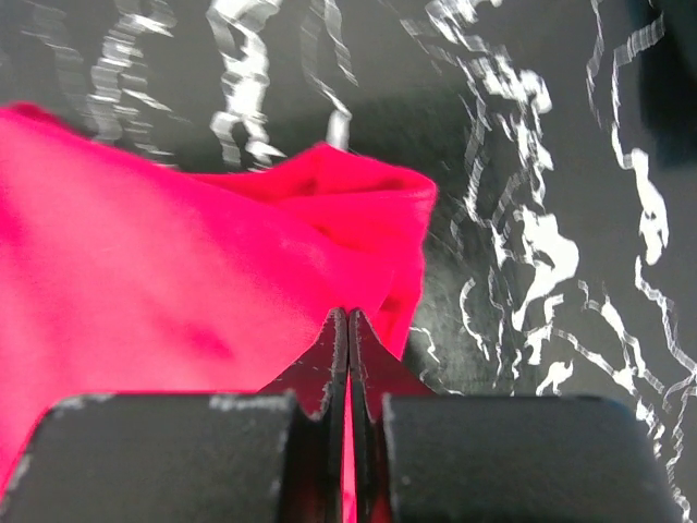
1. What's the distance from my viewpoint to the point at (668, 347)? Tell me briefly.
21.0cm from the camera.
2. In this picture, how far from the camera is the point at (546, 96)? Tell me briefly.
20.3cm from the camera.
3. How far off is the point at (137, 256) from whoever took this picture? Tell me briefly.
18.0cm, roughly.
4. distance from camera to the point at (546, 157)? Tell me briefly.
Roughly 20.4cm from the viewpoint.
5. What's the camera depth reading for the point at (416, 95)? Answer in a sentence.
The depth is 20.3cm.
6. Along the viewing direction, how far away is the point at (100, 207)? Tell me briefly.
Maybe 17.9cm.
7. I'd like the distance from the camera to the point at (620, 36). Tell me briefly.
Roughly 20.1cm.
